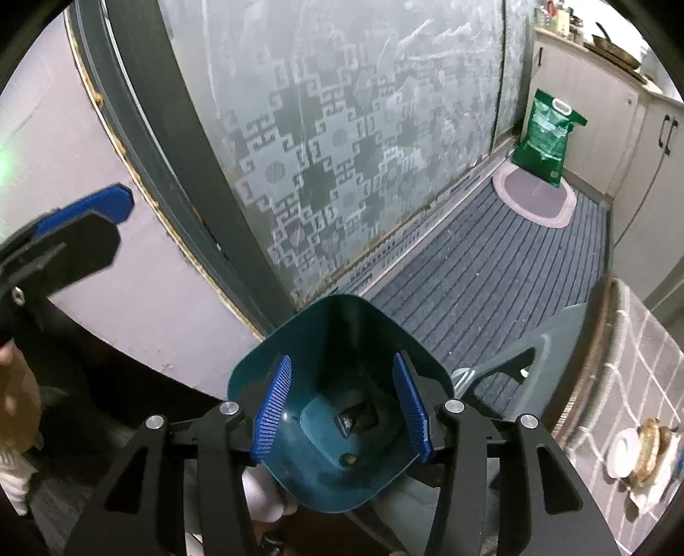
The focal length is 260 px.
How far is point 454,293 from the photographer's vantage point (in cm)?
63.8

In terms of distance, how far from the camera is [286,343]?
34.9cm

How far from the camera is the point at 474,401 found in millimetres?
484

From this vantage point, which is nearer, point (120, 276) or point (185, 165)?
point (120, 276)

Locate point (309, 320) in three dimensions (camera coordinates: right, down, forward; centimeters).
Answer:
(-4.3, 4.4, 35.4)

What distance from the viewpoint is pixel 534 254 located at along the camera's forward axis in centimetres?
66.9

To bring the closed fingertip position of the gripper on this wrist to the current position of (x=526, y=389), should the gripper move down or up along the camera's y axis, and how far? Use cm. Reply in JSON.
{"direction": "down", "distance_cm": 4.4}

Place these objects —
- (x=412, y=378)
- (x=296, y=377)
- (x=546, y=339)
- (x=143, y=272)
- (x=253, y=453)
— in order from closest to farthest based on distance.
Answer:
(x=253, y=453) < (x=412, y=378) < (x=546, y=339) < (x=143, y=272) < (x=296, y=377)

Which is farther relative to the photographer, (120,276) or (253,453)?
(120,276)

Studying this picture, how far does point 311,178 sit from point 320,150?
0.04 meters

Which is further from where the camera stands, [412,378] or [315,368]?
[315,368]

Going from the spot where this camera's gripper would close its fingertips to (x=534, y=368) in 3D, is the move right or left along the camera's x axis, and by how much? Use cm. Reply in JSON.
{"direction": "right", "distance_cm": 16.2}

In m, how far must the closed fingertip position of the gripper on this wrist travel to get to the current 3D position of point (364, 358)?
0.37

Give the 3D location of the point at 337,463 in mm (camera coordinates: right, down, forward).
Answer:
(-6, 353, 444)

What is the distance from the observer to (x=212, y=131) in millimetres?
207

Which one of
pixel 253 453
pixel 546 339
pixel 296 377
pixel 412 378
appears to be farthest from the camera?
pixel 296 377

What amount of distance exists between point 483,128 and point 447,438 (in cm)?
89.9

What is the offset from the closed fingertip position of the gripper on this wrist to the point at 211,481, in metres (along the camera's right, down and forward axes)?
(-0.032, 0.010, -0.085)

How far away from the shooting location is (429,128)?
0.45 meters

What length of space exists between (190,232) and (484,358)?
0.62m

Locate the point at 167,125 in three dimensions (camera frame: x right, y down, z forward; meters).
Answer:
(-0.157, -0.148, 0.164)

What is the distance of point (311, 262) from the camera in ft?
1.49

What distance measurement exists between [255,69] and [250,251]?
23.1 cm

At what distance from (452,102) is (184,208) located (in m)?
0.58

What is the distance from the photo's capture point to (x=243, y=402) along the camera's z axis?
0.263ft

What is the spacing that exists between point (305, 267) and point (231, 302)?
0.510ft

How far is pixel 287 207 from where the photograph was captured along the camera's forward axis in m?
0.34
